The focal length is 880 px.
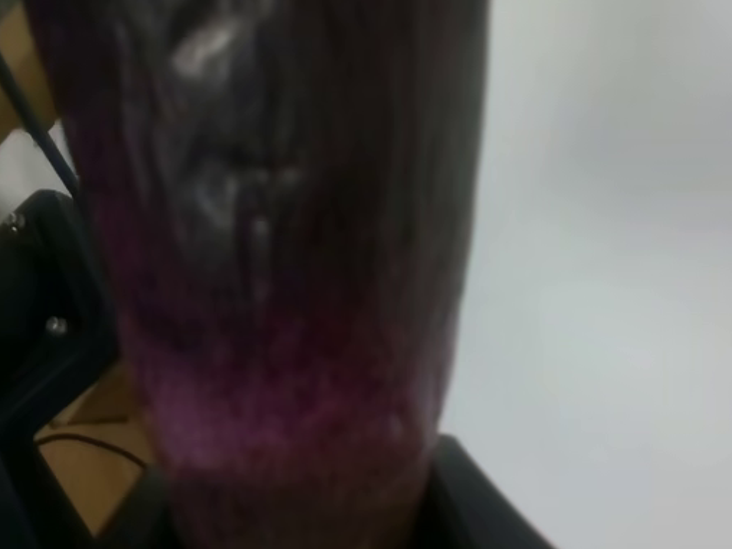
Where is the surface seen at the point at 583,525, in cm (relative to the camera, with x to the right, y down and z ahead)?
(7.9, 9.1, 31.7)

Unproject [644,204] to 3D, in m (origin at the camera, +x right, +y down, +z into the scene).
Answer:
(0.106, -0.026, 0.337)

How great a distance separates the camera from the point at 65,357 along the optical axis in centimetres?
32.8

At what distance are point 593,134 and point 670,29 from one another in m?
0.049

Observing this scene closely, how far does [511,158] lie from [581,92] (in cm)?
3.8

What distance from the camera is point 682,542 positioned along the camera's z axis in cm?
30.0

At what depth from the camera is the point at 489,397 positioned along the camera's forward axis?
13.69 inches

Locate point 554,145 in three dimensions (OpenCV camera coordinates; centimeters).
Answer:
(7.7, -5.2, 36.1)

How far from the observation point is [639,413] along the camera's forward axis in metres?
0.318

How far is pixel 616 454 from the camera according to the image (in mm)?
318

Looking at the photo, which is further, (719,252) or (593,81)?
(593,81)

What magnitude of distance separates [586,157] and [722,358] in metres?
0.096

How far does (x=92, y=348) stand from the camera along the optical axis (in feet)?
1.081

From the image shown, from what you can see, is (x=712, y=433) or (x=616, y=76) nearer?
(x=712, y=433)

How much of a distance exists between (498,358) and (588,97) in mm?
112

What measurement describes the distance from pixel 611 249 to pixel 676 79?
0.070 meters

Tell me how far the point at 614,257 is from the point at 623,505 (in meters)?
0.092

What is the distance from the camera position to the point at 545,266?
350 mm

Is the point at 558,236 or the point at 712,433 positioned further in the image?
the point at 558,236

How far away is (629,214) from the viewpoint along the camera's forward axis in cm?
33.8

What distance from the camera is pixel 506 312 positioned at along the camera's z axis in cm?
35.3
